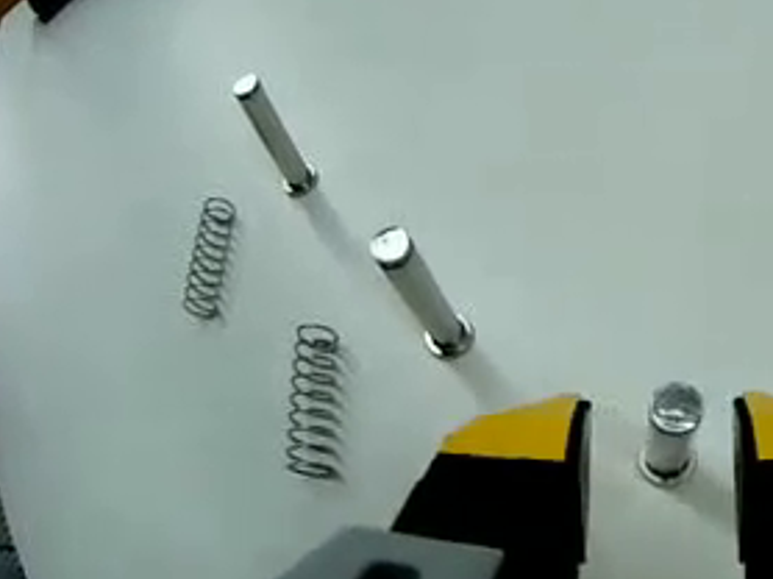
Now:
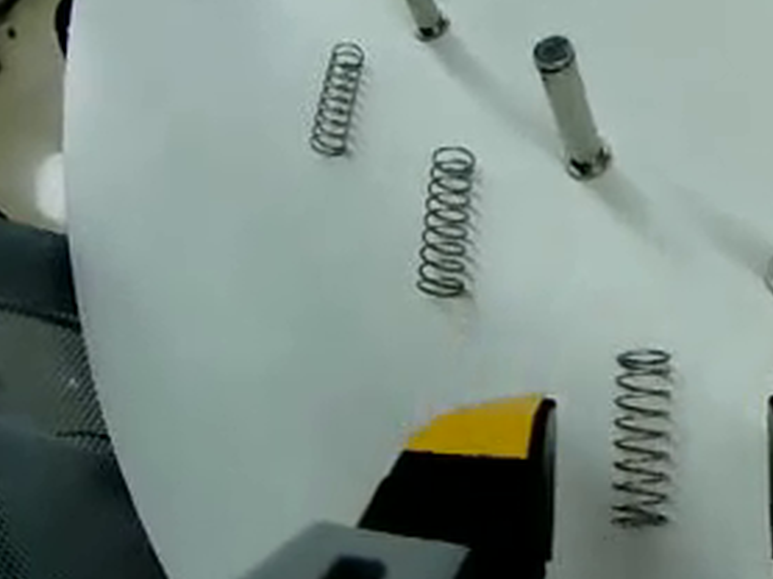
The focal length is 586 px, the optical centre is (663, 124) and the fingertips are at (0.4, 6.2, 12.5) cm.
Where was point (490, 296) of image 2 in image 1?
[359, 478]
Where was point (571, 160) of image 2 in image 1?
[432, 339]
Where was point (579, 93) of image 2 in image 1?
[428, 280]
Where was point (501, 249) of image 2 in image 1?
[367, 429]
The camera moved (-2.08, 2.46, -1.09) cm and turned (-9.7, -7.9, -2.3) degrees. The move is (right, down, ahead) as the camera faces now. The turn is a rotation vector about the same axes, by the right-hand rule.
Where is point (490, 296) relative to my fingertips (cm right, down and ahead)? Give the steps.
Match in image 1: (359, 478)
Lens distortion: too large to triangulate
Depth: about 17.8 cm
Right of the camera: about -5.6 cm
Down from the camera: about 5.6 cm
Offset = (right, down, depth) - fingertips = (-5.6, 5.6, 17.8) - (0.4, 6.2, 12.5) = (-6.0, -0.6, 5.3) cm
Between the fingers? no
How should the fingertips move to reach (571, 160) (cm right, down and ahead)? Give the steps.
Match in image 1: (432, 339)
Lens distortion: too large to triangulate
Depth: about 19.9 cm
Right of the camera = (x - centre x) * depth / focal length = (571 - 663) * 19.9 / 586 = -3.1 cm
Down from the camera = (y - centre y) * depth / focal length = (160 - 124) * 19.9 / 586 = 1.2 cm
Offset = (right, down, depth) - fingertips = (-3.1, 1.2, 19.9) - (0.4, 6.2, 12.5) = (-3.5, -5.0, 7.4) cm
Between the fingers? no
